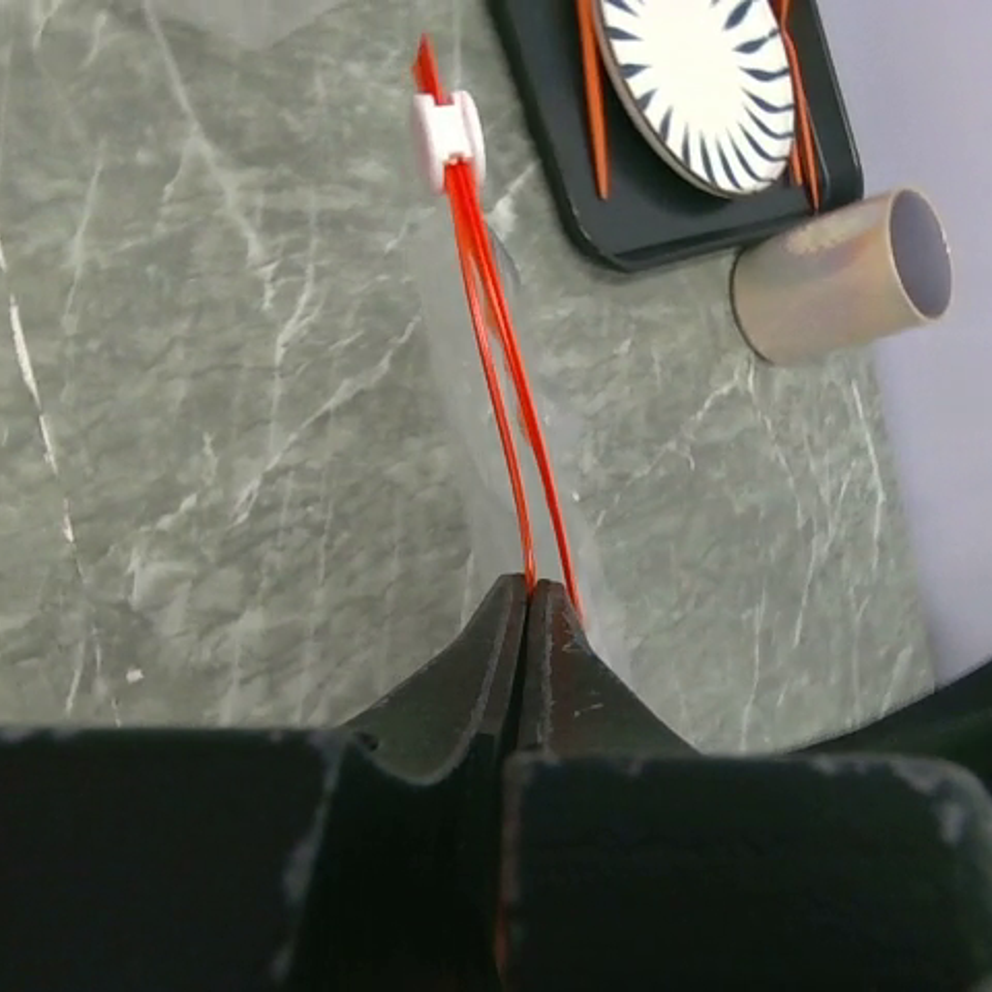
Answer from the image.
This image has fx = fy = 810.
the beige ceramic mug at (x=862, y=273) how wide
(A) 14.3 centimeters (B) 8.3 centimeters (C) 24.8 centimeters
=> B
What depth would a depth sensor at the camera report for the beige ceramic mug at (x=862, y=273)?
(A) 23.3 centimeters (B) 47.7 centimeters
=> B
Need to know how long the beige ceramic mug at (x=862, y=273) is before moving on.
(A) 24.5 centimeters (B) 7.9 centimeters (C) 13.9 centimeters (D) 43.3 centimeters
=> C
